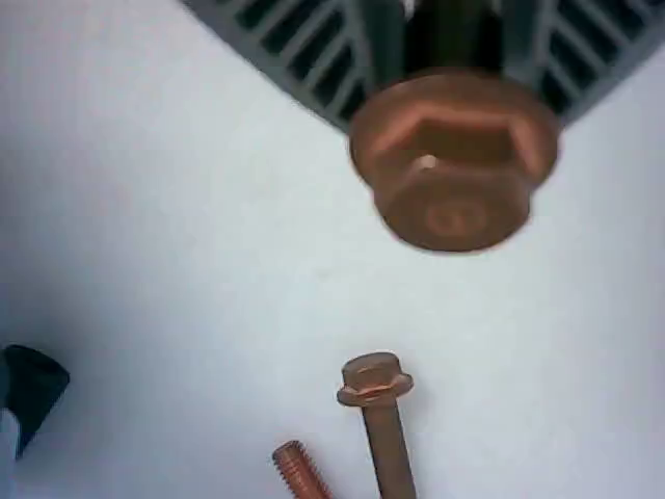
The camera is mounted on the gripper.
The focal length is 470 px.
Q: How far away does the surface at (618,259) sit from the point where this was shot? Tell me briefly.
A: Estimated at 261 millimeters.
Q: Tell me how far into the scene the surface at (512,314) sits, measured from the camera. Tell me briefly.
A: Looks like 266 millimeters.
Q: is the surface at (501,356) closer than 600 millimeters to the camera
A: Yes
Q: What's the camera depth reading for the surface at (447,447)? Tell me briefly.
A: Close to 263 millimeters.
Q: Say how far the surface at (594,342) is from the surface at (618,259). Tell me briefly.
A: approx 48 millimeters
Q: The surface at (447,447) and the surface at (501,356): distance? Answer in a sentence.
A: That's roughly 59 millimeters.
